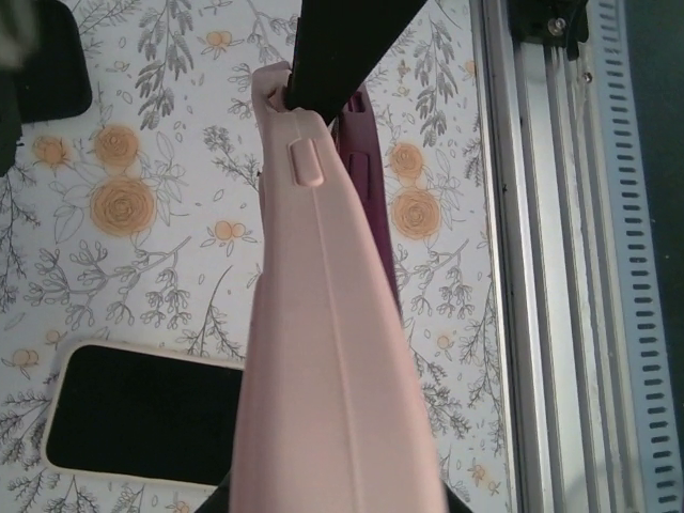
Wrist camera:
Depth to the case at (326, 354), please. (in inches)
2 in
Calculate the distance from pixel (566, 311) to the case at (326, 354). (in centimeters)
36 cm
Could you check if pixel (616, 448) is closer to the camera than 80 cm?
yes
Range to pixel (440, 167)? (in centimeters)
36 cm
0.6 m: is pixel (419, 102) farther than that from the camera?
no
